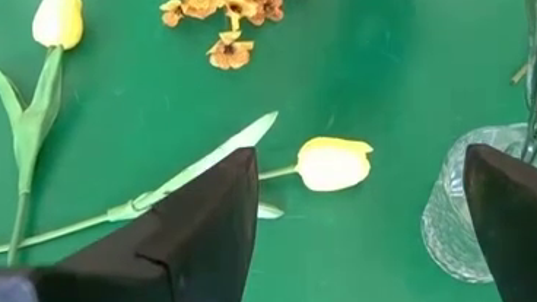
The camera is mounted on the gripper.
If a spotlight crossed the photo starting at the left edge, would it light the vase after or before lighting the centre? after
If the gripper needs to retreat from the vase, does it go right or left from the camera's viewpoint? left
